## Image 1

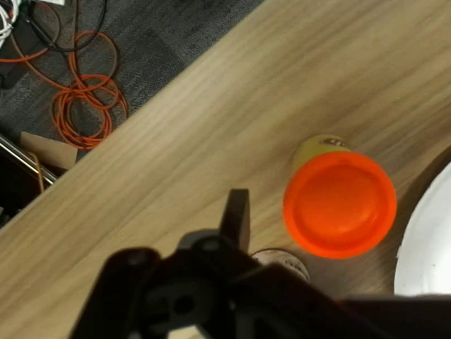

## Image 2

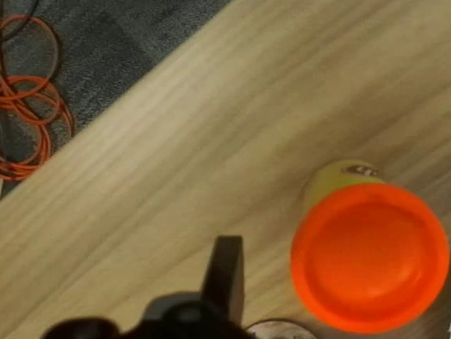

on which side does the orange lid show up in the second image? Right
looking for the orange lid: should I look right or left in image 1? Right
